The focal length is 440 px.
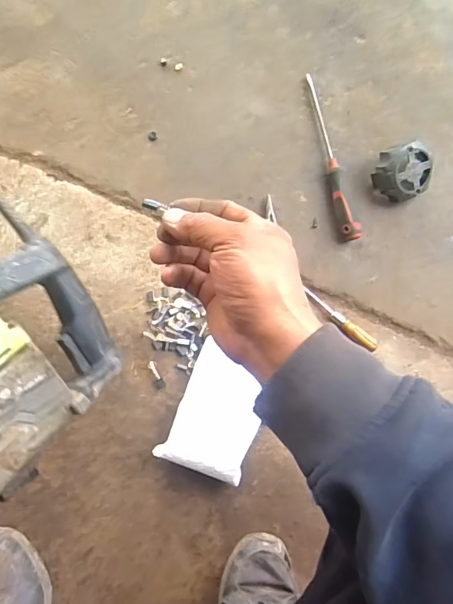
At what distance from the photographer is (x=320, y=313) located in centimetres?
68.0

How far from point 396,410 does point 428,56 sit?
73.1cm

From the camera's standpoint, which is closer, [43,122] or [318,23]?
[43,122]

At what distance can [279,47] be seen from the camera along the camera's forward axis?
70.6 cm

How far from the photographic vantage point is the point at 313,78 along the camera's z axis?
706 mm

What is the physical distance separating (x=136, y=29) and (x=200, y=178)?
9.58 inches

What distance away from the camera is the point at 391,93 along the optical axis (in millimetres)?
737

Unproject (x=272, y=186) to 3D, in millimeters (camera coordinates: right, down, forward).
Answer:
(71, -175, 677)

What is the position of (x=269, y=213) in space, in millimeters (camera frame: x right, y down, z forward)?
(64, -132, 670)

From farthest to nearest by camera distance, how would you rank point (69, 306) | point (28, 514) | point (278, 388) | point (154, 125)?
point (154, 125) → point (28, 514) → point (69, 306) → point (278, 388)

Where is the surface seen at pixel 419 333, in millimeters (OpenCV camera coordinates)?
(305, 50, 704)

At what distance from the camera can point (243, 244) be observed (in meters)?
0.294

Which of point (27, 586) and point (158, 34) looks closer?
point (27, 586)

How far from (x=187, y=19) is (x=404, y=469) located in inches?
27.73

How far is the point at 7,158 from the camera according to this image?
633 mm

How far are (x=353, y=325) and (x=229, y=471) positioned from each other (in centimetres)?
27.6

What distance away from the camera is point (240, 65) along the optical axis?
2.270ft

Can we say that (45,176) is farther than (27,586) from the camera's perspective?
Yes

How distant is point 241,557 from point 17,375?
39.0 centimetres

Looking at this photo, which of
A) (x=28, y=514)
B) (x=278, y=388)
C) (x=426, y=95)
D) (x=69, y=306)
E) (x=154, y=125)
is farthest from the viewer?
(x=426, y=95)

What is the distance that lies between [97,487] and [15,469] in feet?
0.660

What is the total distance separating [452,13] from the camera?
768 millimetres

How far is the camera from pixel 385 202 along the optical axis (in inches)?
27.90
